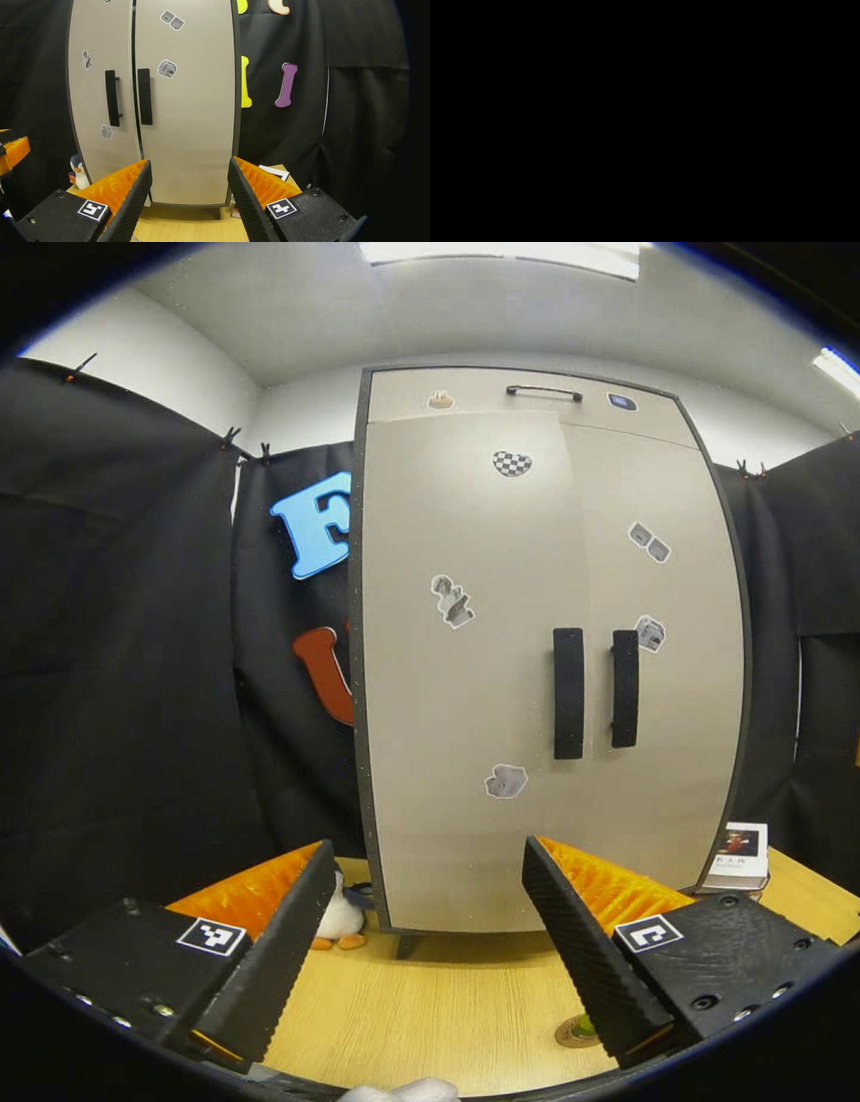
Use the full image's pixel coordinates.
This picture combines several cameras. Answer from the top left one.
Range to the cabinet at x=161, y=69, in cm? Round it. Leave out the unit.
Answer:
36
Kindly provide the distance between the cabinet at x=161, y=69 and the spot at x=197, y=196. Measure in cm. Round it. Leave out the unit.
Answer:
40
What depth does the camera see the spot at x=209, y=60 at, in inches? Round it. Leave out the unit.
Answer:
14
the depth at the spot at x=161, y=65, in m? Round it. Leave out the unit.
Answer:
0.36
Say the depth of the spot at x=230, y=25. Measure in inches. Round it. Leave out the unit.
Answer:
14
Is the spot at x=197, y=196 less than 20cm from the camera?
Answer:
No.
